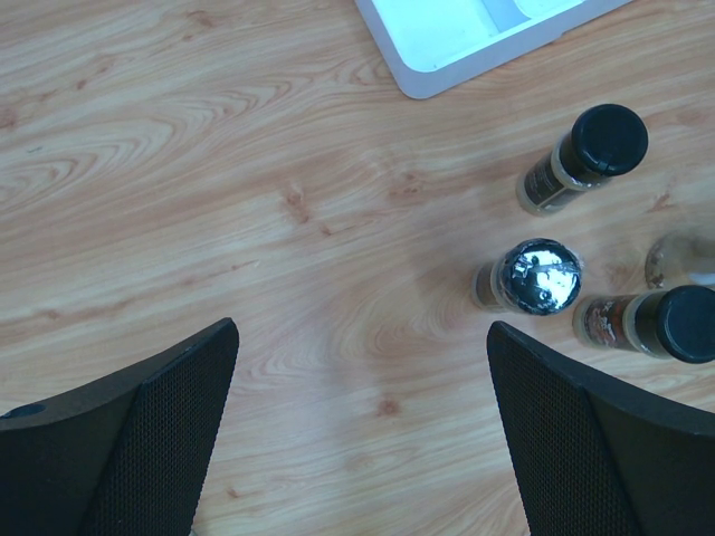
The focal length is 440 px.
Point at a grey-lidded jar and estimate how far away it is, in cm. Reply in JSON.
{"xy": [534, 279], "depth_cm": 22.5}
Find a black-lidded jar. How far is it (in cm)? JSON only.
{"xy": [604, 145], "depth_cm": 23.3}
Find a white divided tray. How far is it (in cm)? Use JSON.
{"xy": [438, 44], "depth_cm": 35.0}
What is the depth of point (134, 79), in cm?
35.8
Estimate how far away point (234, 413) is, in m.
0.327
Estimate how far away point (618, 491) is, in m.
0.073
